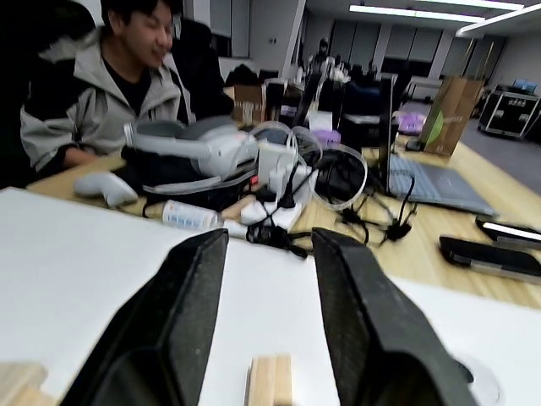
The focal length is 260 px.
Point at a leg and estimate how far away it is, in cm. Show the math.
Position in the image: (270, 381)
Edge pixels: (248, 380), (292, 380)
Apparent size = 292 − 248 = 44 px
Physical size ≈ 3.8 cm
Depth = focal length × physical size ÷ apparent size = 260 × 3.8 ÷ 44 = 22.5 cm
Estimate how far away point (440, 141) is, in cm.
99.9
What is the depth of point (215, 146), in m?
0.49
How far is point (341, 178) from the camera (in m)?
0.63
